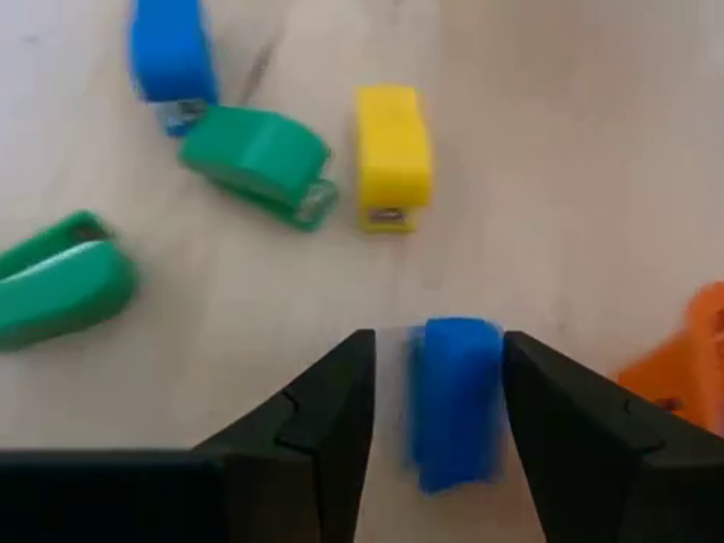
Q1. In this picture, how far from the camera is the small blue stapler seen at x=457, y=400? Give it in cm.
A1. 10.9

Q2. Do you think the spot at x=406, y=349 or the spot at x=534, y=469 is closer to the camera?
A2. spot at x=534, y=469

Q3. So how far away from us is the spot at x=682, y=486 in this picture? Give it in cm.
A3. 4.8

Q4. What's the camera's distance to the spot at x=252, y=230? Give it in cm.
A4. 13.7

